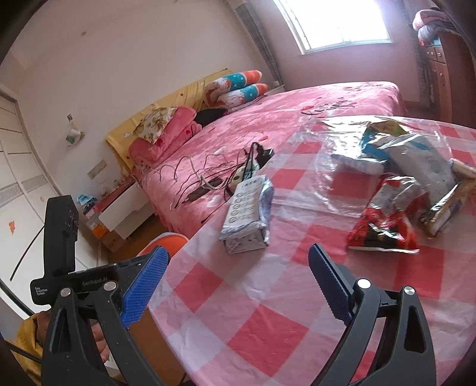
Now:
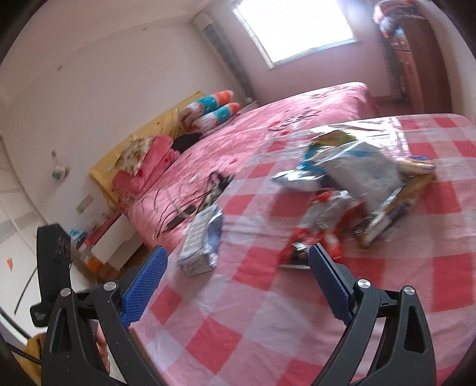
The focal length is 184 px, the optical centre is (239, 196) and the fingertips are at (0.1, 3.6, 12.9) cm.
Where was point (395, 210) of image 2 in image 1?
[454, 205]
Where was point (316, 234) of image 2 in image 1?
[388, 217]
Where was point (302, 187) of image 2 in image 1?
[364, 168]
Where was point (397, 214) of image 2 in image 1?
[454, 209]
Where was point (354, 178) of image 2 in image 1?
[418, 168]
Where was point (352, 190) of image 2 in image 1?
[417, 179]
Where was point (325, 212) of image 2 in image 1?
[397, 195]
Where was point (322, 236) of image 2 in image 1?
[399, 218]
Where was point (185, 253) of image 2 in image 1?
[231, 225]
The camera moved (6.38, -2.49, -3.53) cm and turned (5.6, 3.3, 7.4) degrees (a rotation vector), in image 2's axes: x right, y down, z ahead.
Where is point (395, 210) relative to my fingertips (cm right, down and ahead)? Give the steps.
Match in image 1: (454, 205)
Lens distortion: too large to triangulate
Estimated depth: about 13.6 cm
Right of the camera: about 15.9 cm
Down from the camera: about 1.4 cm
Offset = (right, down, depth) - fingertips = (15.9, 1.4, 13.6) - (0.1, 3.6, 12.9) = (15.8, -2.2, 0.7) cm
Between the fingers? no
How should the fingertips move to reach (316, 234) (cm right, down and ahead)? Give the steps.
Match in image 1: (388, 217)
Lens distortion: too large to triangulate
Estimated depth: about 17.5 cm
Right of the camera: about 7.9 cm
Down from the camera: about 3.9 cm
Offset = (right, down, depth) - fingertips = (7.9, 3.9, 17.5) - (0.1, 3.6, 12.9) = (7.8, 0.3, 4.6) cm
Between the fingers? no
